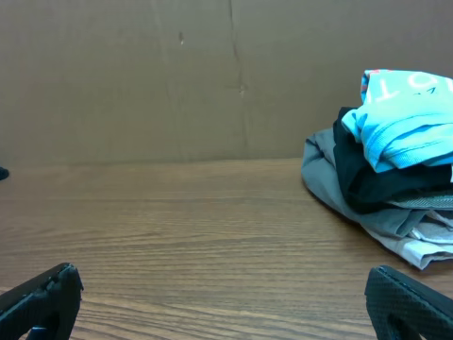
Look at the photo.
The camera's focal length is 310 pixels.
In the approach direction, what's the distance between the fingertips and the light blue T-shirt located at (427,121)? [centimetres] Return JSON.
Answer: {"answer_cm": 24.2}
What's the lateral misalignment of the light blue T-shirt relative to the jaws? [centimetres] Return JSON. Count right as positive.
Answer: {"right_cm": 21.5}
